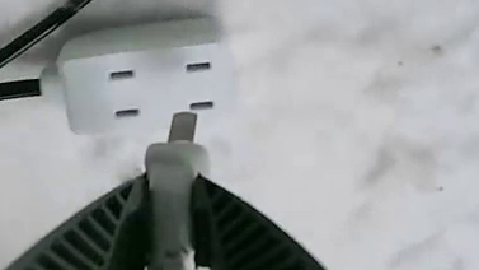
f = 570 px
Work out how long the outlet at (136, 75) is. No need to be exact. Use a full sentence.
Measured end to end, the outlet at (136, 75) is approximately 5 centimetres.
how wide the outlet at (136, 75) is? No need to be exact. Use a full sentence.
Edge to edge, the outlet at (136, 75) spans 3 centimetres.
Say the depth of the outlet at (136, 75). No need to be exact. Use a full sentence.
Measured from the camera, the outlet at (136, 75) is 18 centimetres away.
